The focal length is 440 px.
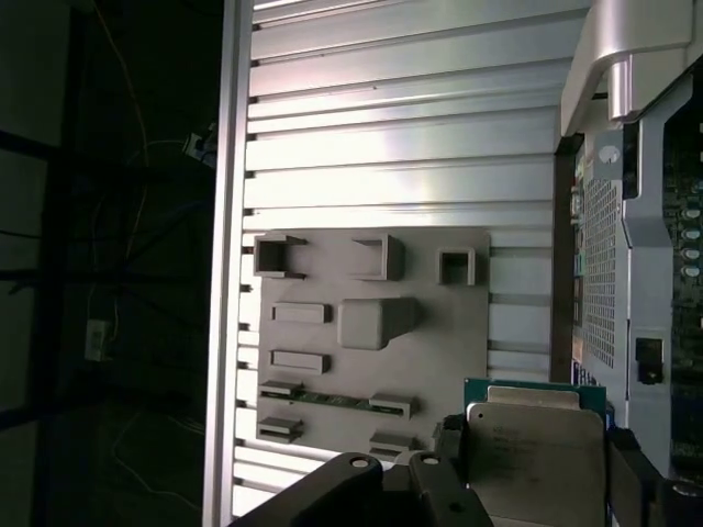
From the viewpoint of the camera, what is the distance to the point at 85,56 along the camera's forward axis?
1.794 meters

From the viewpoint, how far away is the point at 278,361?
390 mm

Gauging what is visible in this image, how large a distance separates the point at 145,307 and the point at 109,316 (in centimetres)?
20.5

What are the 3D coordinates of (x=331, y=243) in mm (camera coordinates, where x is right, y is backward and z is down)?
(-16, -382, -25)

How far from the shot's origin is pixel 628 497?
0.119 meters

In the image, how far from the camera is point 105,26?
1763 mm

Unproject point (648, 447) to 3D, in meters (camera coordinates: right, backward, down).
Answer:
(0.121, -0.174, 0.071)

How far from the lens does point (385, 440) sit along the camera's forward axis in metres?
0.335

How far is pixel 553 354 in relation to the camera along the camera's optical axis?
12.04 inches

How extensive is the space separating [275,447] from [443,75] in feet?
1.163

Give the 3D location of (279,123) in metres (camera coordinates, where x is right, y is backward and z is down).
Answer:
(-0.067, -0.414, -0.141)

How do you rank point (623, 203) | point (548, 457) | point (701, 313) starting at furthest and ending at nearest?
point (701, 313) > point (623, 203) > point (548, 457)

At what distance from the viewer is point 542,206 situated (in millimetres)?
314

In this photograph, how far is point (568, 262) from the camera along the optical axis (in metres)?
0.304

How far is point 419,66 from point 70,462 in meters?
1.983

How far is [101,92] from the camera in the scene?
5.753ft

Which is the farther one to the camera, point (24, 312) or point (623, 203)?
point (24, 312)

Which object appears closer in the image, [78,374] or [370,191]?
[370,191]

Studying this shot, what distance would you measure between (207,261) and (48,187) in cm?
74.3

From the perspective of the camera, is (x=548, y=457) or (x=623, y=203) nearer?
(x=548, y=457)

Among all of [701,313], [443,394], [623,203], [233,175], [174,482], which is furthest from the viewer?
[174,482]

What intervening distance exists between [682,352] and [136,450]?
172.0 centimetres

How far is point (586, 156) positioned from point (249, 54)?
32.3cm
